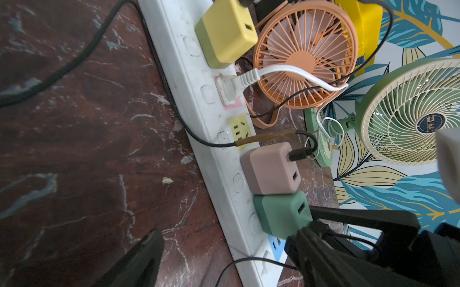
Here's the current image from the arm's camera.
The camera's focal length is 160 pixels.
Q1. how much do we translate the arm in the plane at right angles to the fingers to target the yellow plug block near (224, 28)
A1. Left 0.4 centimeters and up 10.7 centimeters.

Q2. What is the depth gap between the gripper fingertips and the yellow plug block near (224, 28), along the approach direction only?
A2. 9.9 centimeters.

